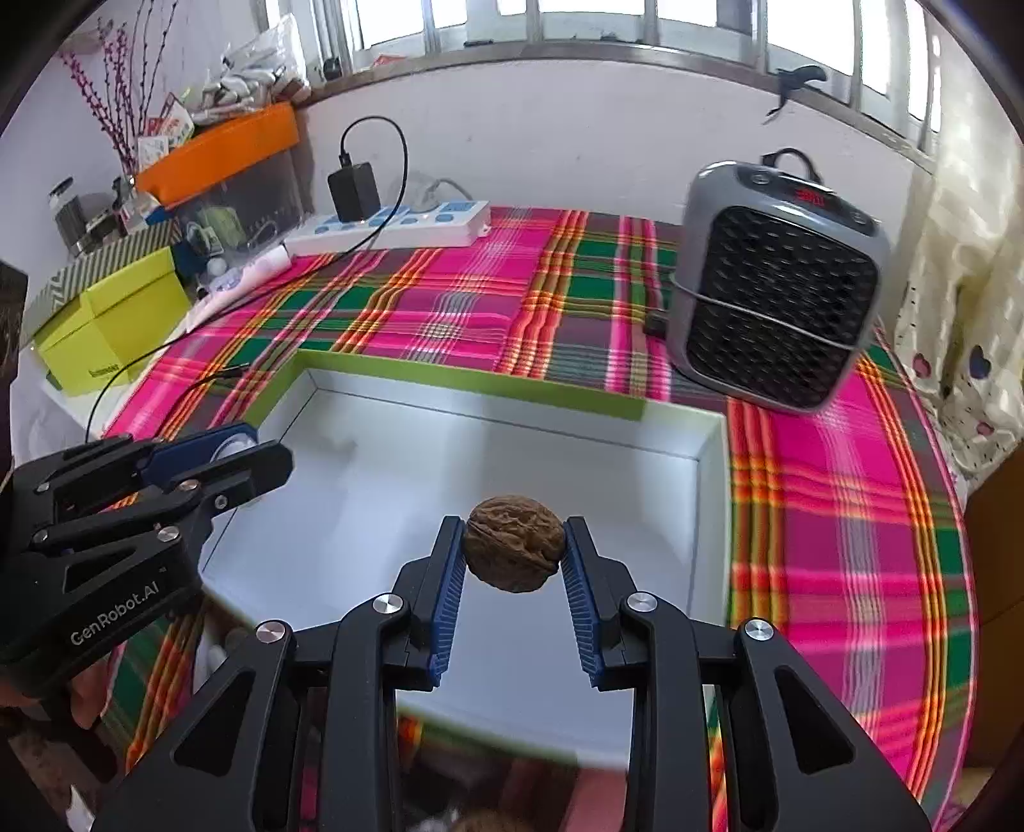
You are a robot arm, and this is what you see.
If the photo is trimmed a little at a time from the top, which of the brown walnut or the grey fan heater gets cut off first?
the grey fan heater
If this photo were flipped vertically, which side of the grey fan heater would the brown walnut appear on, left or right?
left
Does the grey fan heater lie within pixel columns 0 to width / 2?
no
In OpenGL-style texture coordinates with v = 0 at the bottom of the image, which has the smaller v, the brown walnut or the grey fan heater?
the brown walnut
